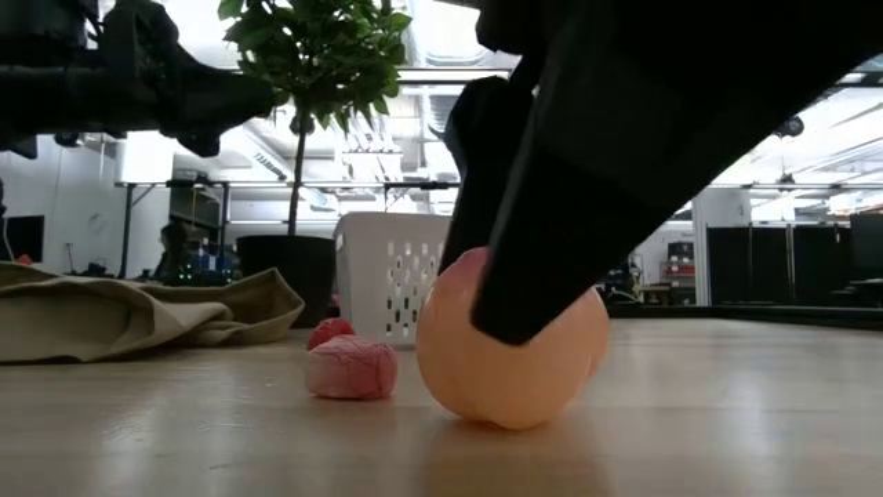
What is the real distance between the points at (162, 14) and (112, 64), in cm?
13.4
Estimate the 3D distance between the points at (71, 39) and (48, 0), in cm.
3.1
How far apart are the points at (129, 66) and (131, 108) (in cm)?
8.0
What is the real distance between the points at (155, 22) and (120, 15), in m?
0.102
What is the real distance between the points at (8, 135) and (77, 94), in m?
0.063
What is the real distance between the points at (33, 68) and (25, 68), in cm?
0.6
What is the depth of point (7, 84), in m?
0.351
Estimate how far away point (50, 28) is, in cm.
37.0
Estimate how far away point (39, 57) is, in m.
0.381
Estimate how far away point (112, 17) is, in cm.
30.9
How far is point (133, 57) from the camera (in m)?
0.309
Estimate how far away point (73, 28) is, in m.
0.389
